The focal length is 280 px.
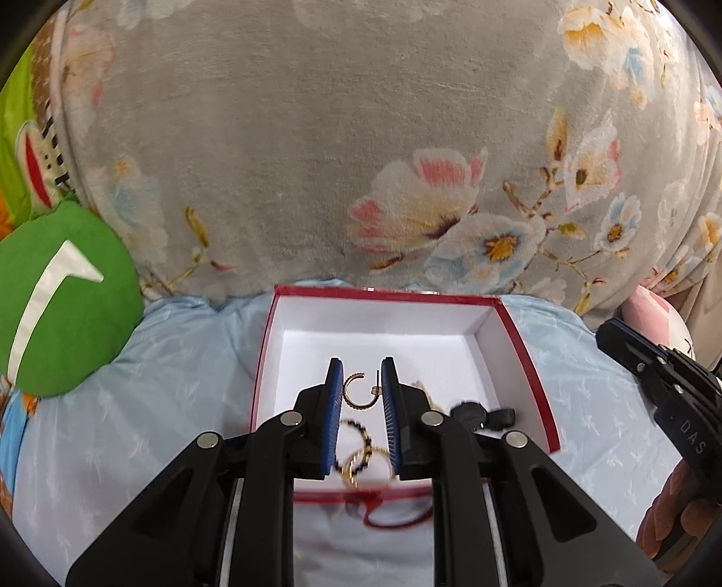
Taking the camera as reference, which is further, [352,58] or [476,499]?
[352,58]

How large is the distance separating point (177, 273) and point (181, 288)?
0.033 metres

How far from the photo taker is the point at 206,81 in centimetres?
20.2

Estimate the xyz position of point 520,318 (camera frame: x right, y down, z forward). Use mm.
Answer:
(311, 49, 475)

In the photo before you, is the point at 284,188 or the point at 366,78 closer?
the point at 366,78

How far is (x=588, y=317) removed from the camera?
52.5cm

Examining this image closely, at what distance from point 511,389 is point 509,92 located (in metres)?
0.386

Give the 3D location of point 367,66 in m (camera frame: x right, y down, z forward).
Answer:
(0.007, -0.232, 0.214)

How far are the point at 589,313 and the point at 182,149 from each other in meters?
0.859

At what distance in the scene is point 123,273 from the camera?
0.346 meters

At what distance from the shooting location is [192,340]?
1.190 feet

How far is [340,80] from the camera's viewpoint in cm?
22.5

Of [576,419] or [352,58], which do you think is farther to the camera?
[576,419]

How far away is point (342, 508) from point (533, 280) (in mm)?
535

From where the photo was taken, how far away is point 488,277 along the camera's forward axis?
0.477m

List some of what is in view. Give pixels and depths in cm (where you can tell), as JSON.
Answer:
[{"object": "pink pillow", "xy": [654, 316]}, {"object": "green round cushion", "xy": [54, 316]}, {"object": "gold hoop earring", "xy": [358, 391]}, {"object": "grey floral blanket", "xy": [361, 158], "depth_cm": 29.8}, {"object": "red box", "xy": [528, 366], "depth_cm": 30.8}, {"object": "beaded hoop", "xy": [361, 447]}]

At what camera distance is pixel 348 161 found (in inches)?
11.82

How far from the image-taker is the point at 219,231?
35.0 cm
